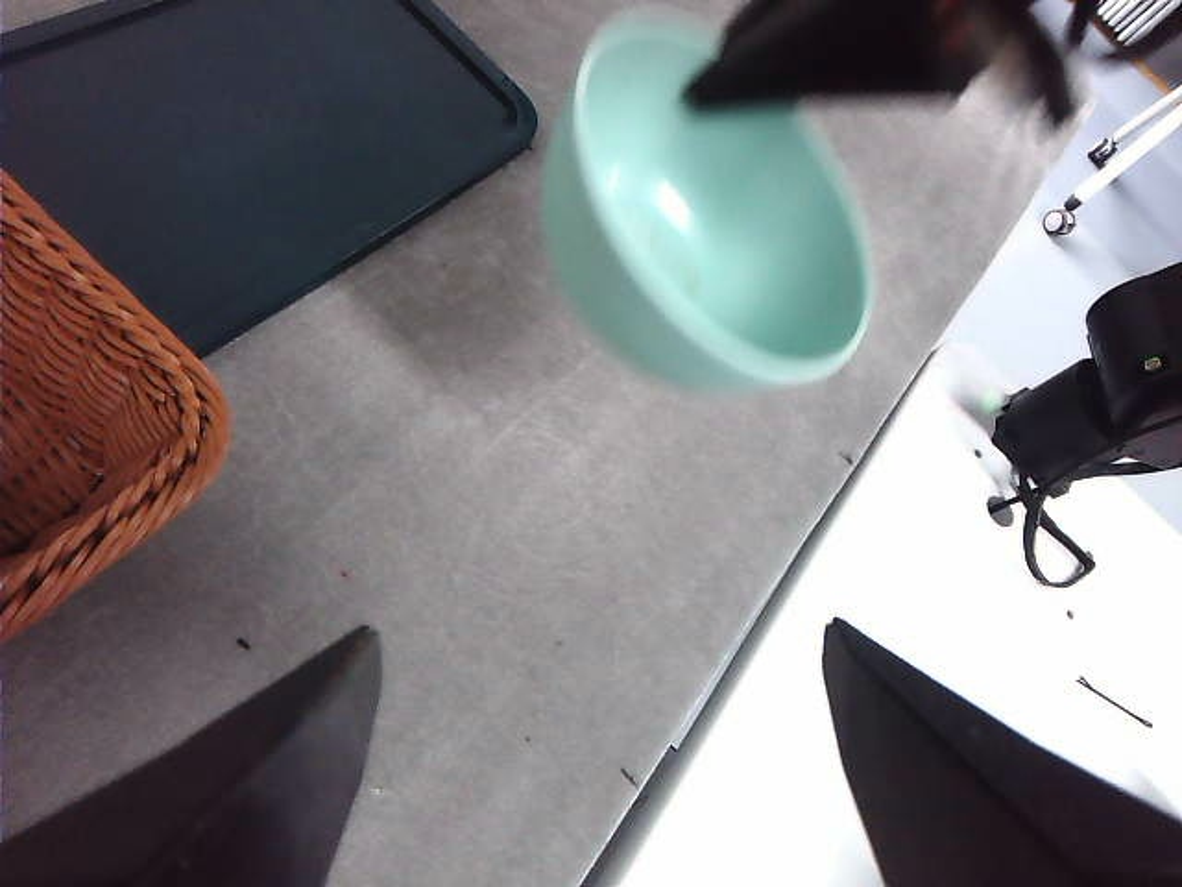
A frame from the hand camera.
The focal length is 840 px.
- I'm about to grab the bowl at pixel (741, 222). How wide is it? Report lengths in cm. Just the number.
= 12.4
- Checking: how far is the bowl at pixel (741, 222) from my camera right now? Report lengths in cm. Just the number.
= 34.8
